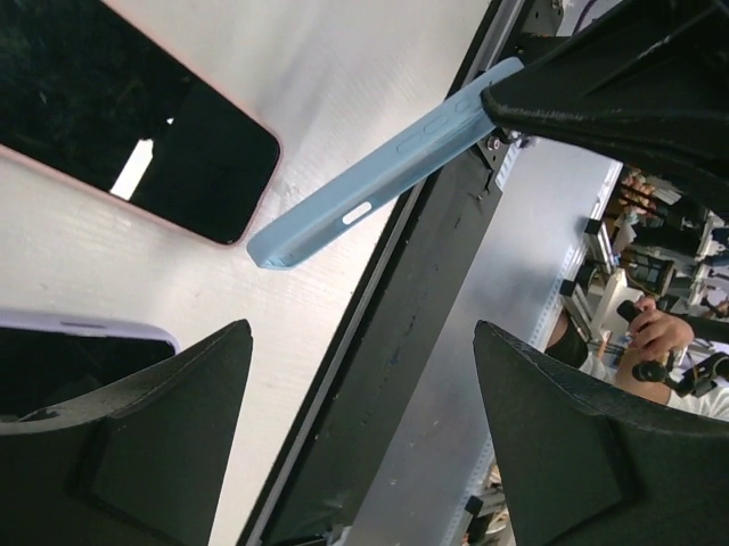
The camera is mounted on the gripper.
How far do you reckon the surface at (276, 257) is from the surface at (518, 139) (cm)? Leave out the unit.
35.9

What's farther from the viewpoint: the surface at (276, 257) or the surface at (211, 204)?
surface at (211, 204)

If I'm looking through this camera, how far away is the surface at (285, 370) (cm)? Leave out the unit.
33.6

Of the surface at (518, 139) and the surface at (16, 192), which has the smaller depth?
surface at (16, 192)

